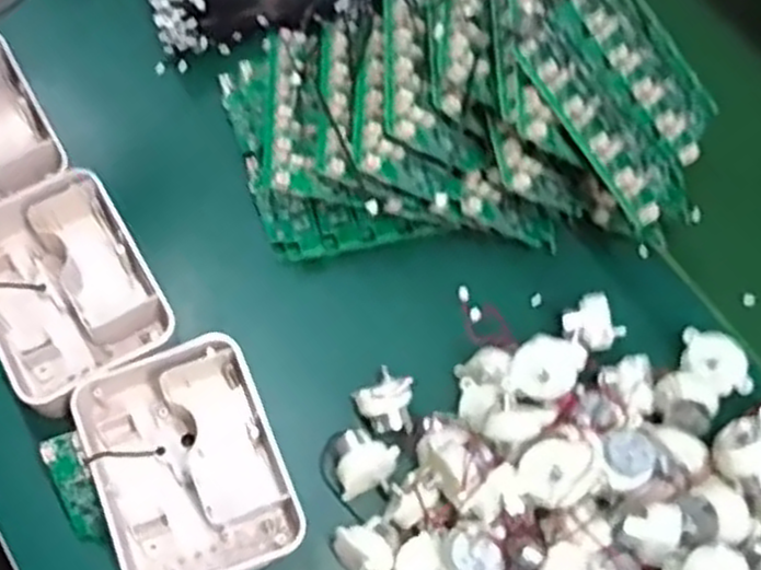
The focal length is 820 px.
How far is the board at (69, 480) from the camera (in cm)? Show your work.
Edges: (54, 435), (98, 542)
Actual size ≈ 6.5 cm
Size in pixels = sqrt((98 - 54)^2 + (542 - 435)^2) = 116 px
Distance = focal length * actual size / size in pixels = 820 * 6.5 / 116 = 45.9 cm
